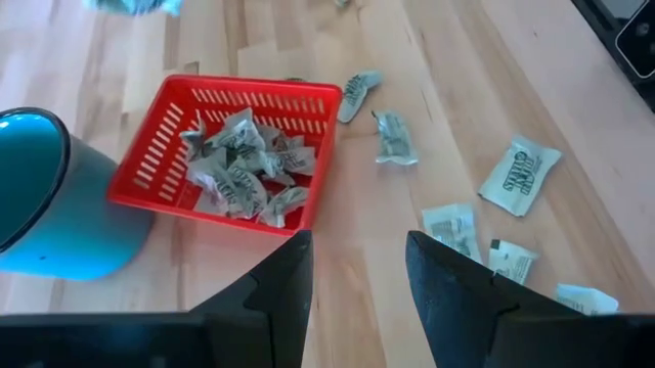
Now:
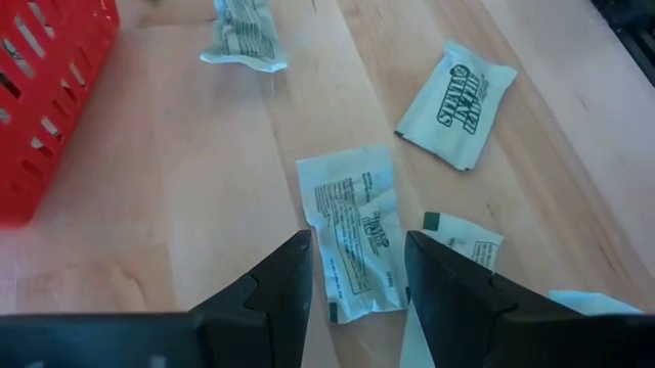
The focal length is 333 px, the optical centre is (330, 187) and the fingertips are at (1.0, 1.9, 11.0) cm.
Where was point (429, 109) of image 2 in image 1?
[498, 181]
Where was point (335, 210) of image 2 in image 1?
[442, 236]
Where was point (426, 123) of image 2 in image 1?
[496, 189]
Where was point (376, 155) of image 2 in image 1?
[464, 208]
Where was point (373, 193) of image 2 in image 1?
[462, 228]
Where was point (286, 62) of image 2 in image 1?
[416, 158]
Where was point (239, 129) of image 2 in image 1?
[393, 194]
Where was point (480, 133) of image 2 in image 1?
[531, 194]
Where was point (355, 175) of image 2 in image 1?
[452, 218]
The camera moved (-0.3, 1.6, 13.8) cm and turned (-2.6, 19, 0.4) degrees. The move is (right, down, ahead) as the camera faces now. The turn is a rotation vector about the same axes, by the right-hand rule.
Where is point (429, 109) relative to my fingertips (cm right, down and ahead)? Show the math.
Match in image 1: (498, 181)
Lens distortion: small
With the camera's turn undone = (498, 181) rotated by (2.6, -19, -0.4) degrees = (376, 166)
Parallax in y = 166 − 109 = 57 px
Pixels from centre = 166 − 187 = -21 px
Depth = (focal length × move down − pixels from centre × move ahead) ÷ parallax = (333 × 1.6 − (-21) × 13.8) ÷ 57 = (532.8 − (-289.8)) ÷ 57 = 822.6 ÷ 57 = 14.4 cm
Right of the camera = (x − centre x) × depth ÷ focal length = (429 − 330) × 14.4 ÷ 333 = 4.3 cm
Down from the camera = (y − centre y) × depth ÷ focal length = (109 − 187) × 14.4 ÷ 333 = -3.4 cm
Offset = (right, down, depth) − fingertips = (4.3, -3.4, 14.4) − (1.0, 1.9, 11.0) = (3.3, -5.3, 3.4) cm
Between the fingers? no
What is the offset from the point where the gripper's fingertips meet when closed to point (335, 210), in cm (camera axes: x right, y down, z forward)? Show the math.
Match in image 1: (442, 236)
Lens distortion: small
With the camera's turn undone = (442, 236) rotated by (2.6, -19, -0.4) degrees = (328, 218)
Parallax in y = 218 − 210 = 8 px, too small to triangulate
Estimated depth ≈ 11.7 cm
Right of the camera = (x − centre x) × depth ÷ focal length = (335 − 330) × 11.7 ÷ 333 = 0.2 cm
Down from the camera = (y − centre y) × depth ÷ focal length = (210 − 187) × 11.7 ÷ 333 = 0.8 cm
Offset = (right, down, depth) − fingertips = (0.2, 0.8, 11.7) − (1.0, 1.9, 11.0) = (-0.8, -1.1, 0.7) cm
Between the fingers? maybe
